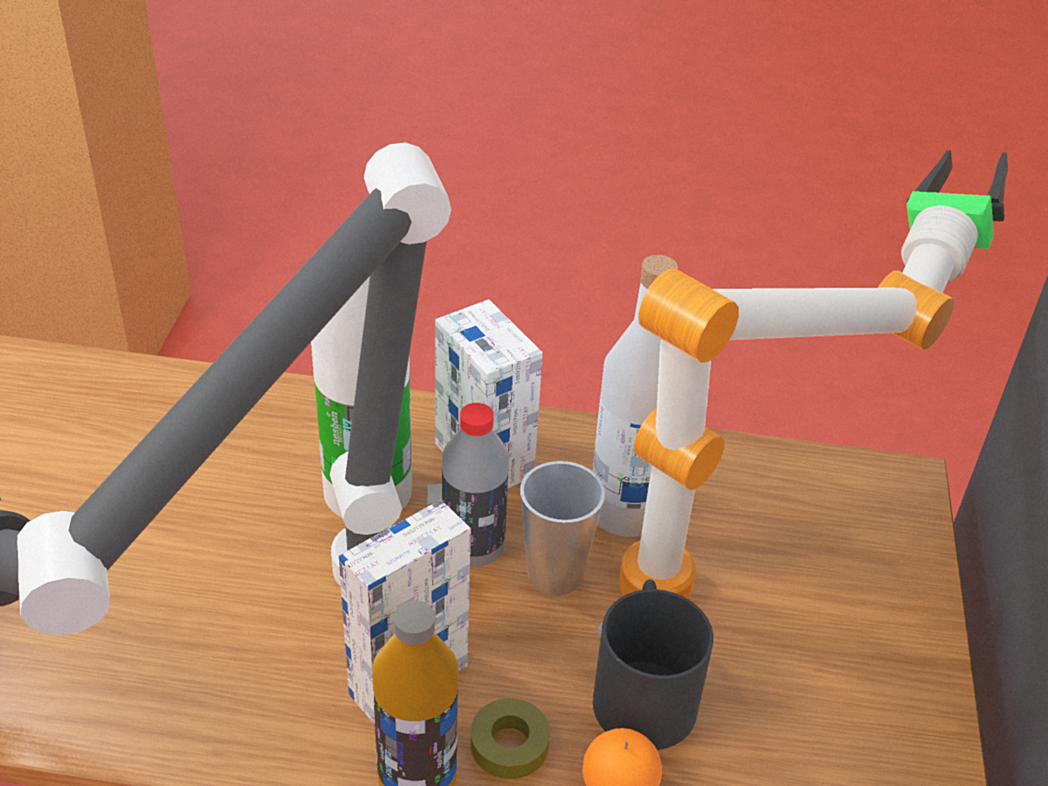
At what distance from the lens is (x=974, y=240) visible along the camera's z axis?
1250 millimetres

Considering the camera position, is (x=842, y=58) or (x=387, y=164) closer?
(x=387, y=164)

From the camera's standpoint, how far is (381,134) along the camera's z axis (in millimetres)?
3382

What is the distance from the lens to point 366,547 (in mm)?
1037

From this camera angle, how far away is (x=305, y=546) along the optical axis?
1.27 m

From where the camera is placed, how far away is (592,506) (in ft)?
3.99

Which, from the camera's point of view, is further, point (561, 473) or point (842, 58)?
point (842, 58)

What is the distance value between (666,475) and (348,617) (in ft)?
0.96

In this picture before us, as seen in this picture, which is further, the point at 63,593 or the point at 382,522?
the point at 382,522

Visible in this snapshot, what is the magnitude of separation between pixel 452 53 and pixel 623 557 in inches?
107.47

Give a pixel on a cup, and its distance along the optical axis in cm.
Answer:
(559, 539), 117.8 cm

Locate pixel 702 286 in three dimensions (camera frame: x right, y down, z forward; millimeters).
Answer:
(136, -81, 1011)

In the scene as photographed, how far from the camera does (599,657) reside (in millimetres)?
1106

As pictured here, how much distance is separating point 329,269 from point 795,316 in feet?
1.25

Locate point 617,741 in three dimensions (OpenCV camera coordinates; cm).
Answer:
(7.5, 27.8, 106.0)

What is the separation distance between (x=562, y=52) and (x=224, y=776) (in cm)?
297.4

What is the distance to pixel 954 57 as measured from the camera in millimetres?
3834

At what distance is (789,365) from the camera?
9.099ft
